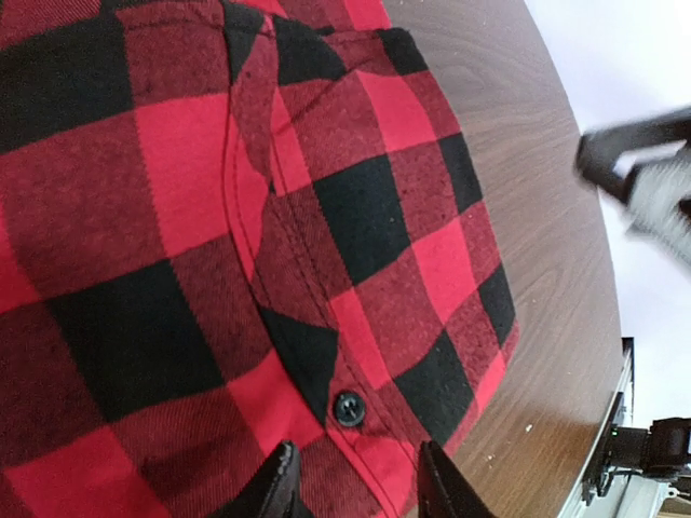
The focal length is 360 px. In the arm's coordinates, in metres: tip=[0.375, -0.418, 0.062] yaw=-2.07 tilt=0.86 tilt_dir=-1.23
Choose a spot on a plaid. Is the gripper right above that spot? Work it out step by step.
Plaid: at (245, 231)
Where the gripper would land: (307, 435)
Offset right in the picture ≈ -0.026 m
Offset up in the picture ≈ 0.065 m
Picture right, in the arm's axes = (cos(yaw), sin(yaw)) = (cos(-2.07), sin(-2.07)) = (-0.479, -0.878)
Picture up, in the arm's axes = (-sin(yaw), cos(yaw)) = (0.878, -0.479)
Move = offset right · picture right + offset up · picture up = -0.026 · (-0.479, -0.878) + 0.065 · (0.878, -0.479) = (0.070, -0.008) m
Target = tip + move = (0.375, -0.418) + (0.070, -0.008) = (0.445, -0.426) m
Length of the move = √(0.070² + (-0.008)²) = 0.070 m
Lined up (within 0.02 m)? 0.070 ≥ 0.02, so no
